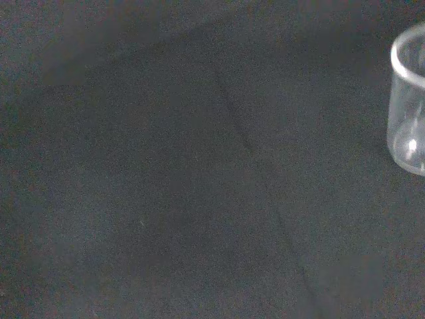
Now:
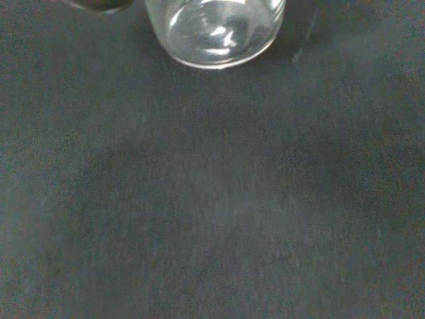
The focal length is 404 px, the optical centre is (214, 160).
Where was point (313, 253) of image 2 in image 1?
out of view
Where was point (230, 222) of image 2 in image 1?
out of view
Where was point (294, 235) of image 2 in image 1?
out of view
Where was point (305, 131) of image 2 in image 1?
out of view
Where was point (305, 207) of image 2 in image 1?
out of view
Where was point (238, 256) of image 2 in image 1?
out of view
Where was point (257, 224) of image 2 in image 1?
out of view
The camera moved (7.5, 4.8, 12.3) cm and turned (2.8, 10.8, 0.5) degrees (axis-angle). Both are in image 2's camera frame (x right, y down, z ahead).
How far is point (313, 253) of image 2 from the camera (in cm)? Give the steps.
Match in image 1: out of view, so can't triangulate
Depth by eye ~ 11.0 cm
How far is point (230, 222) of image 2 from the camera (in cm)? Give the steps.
Match in image 1: out of view, so can't triangulate
Depth by eye ~ 11.8 cm
